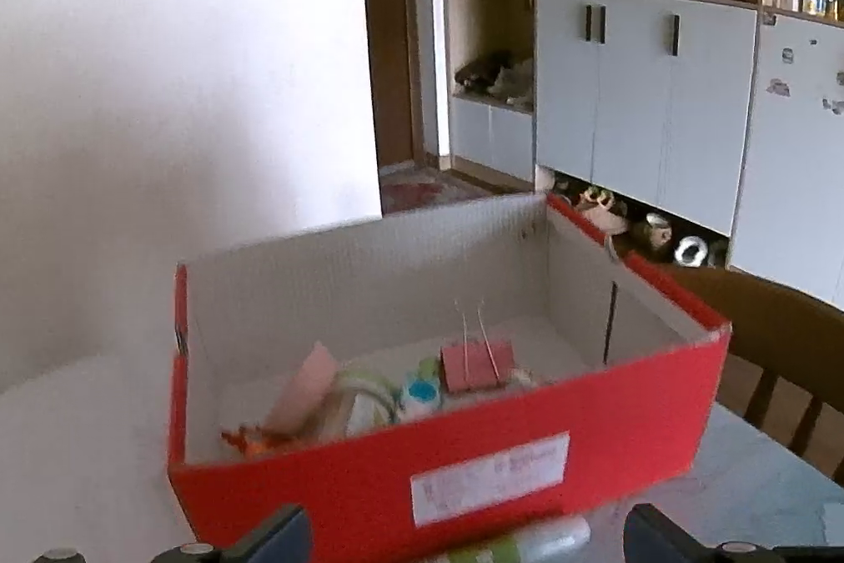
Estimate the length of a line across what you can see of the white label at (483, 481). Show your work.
Actual span ≈ 7.6 cm
Endpoints: (412, 503), (566, 457)
Span in pixels = √((566 - 412)² + (503 - 457)²) = 161 px
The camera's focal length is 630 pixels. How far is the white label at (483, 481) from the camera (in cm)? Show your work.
Distance from the camera = focal length · actual span / span in pixels = 630 · 7.6 / 161 = 29.7 cm
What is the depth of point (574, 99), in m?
2.181
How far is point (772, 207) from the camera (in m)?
1.715
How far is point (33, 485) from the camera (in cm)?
34.7
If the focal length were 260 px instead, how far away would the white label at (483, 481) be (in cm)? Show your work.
Distance from the camera = focal length · actual span / span in pixels = 260 · 7.6 / 161 = 12.3 cm
